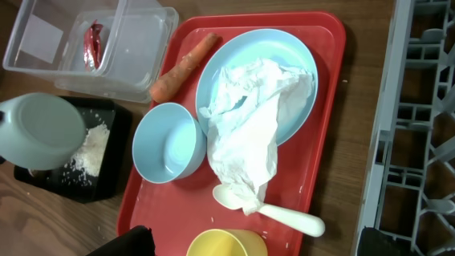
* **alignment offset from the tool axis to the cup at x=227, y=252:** left 4 cm, down 19 cm
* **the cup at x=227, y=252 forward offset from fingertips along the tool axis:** 17 cm
